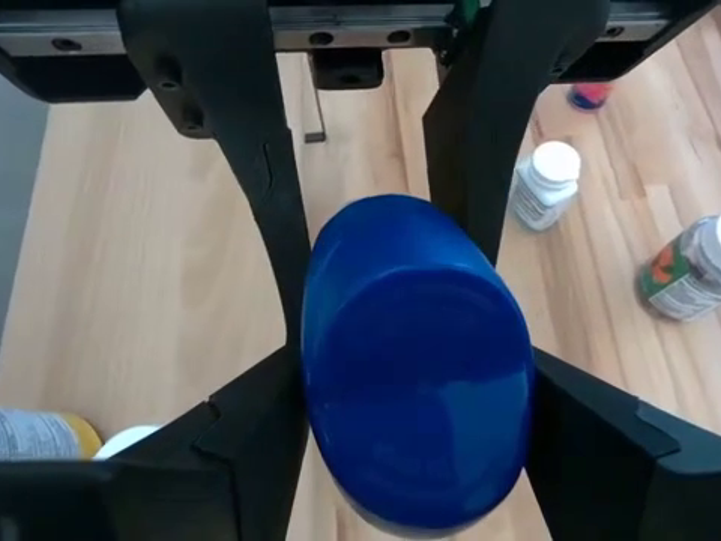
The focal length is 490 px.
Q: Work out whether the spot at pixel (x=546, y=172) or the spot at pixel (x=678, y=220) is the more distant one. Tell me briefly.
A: The spot at pixel (x=678, y=220), I'd say.
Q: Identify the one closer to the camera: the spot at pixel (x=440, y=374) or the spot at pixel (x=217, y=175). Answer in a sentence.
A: It looks like the spot at pixel (x=440, y=374) is nearer.
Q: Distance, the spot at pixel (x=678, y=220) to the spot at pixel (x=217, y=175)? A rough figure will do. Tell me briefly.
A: roughly 17 inches
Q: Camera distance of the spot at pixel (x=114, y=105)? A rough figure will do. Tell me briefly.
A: 15 inches or so.
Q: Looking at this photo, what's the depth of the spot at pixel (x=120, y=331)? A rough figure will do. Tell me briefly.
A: Maybe 12 inches.
